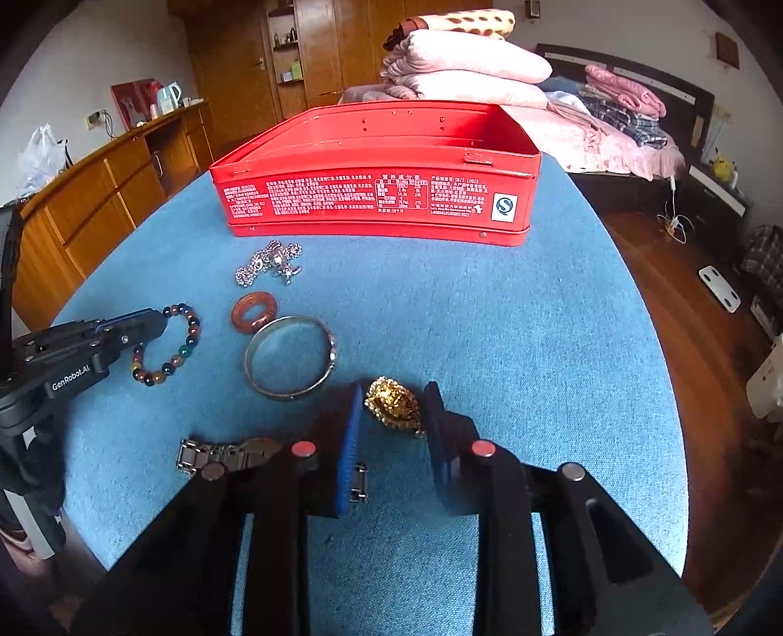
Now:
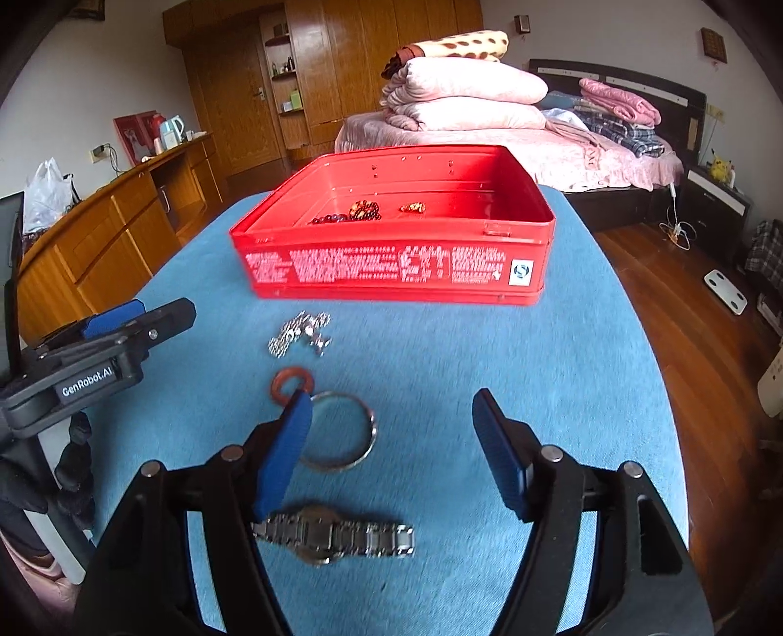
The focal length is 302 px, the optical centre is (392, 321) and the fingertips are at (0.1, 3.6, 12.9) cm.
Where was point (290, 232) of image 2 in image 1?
[267, 161]
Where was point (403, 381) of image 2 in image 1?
[371, 307]
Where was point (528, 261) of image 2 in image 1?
[512, 195]
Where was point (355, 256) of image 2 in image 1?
[331, 185]
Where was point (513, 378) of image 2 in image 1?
[491, 312]
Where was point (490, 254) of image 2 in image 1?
[471, 185]
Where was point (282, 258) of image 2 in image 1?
[259, 190]
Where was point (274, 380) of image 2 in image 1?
[236, 306]
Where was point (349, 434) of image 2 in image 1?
[306, 359]
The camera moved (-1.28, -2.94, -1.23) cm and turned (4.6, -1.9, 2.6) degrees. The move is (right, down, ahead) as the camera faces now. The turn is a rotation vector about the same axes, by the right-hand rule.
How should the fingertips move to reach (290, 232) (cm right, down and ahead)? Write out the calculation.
In image 1: (267, 161)
Lens distortion: too large to triangulate
Depth ≈ 19.9 cm
Right of the camera ≈ -7.3 cm
Down from the camera ≈ -6.3 cm
Offset = (right, down, depth) − fingertips = (-7.3, -6.3, 19.9) − (0.1, 3.6, 12.9) = (-7.4, -9.9, 7.0) cm
Would the fingertips close on that exact spot? no
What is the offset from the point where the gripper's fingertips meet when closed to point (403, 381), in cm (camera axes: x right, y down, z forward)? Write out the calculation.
In image 1: (371, 307)
Lens distortion: small
With the camera's turn undone = (371, 307) rotated by (-4.6, 1.9, -2.6) degrees = (381, 332)
Disparity in y = 332 − 381 = -49 px
Pixels from centre = 332 − 321 = 11 px
Depth = (focal length × move down − pixels from centre × move ahead) / disparity = (302 × (-2.94) − 11 × (-1.23)) / (-49) = (-887.88 − (-13.53)) / (-49) = -874.35 / (-49) = 17.8 cm
Right of the camera = (x − centre x) × depth / focal length = (403 − 392) × 17.8 / 302 = 0.6 cm
Down from the camera = (y − centre y) × depth / focal length = (381 − 321) × 17.8 / 302 = 3.5 cm
Offset = (right, down, depth) − fingertips = (0.6, 3.5, 17.8) − (0.1, 3.6, 12.9) = (0.5, -0.1, 4.9) cm
Would the fingertips close on that exact spot? no
